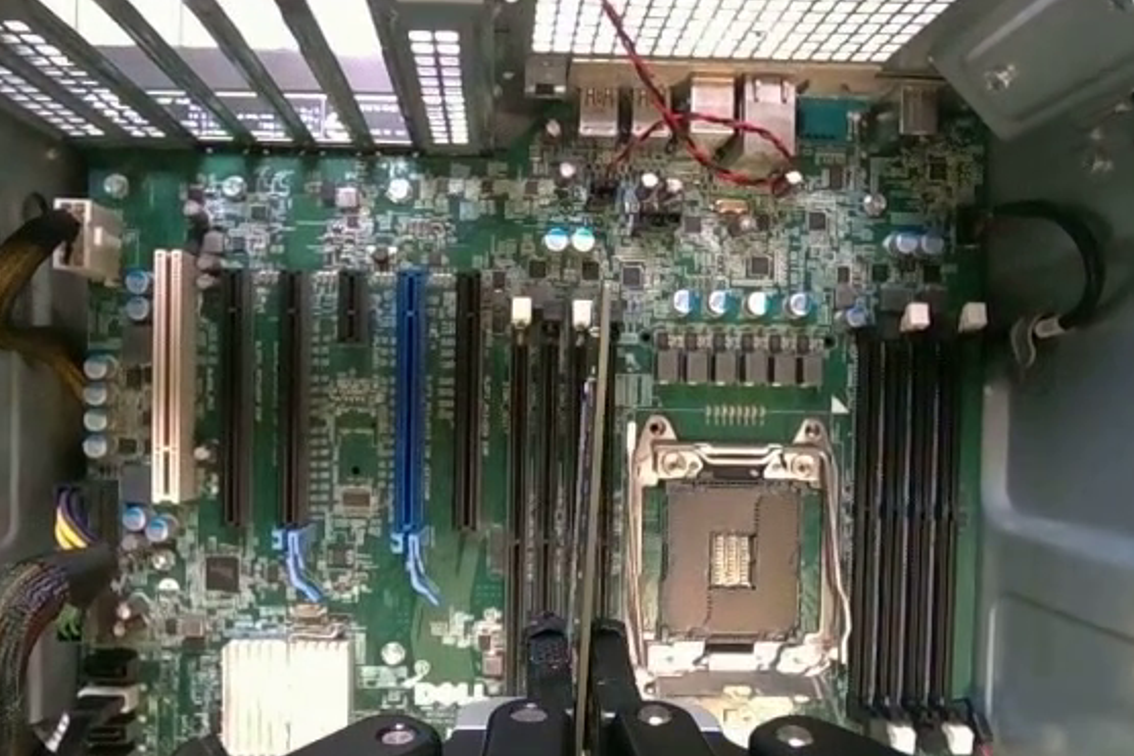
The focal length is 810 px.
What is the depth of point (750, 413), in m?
0.29
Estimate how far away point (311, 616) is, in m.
0.28
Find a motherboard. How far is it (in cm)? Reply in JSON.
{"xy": [358, 358], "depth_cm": 28.6}
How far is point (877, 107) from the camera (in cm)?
27.7
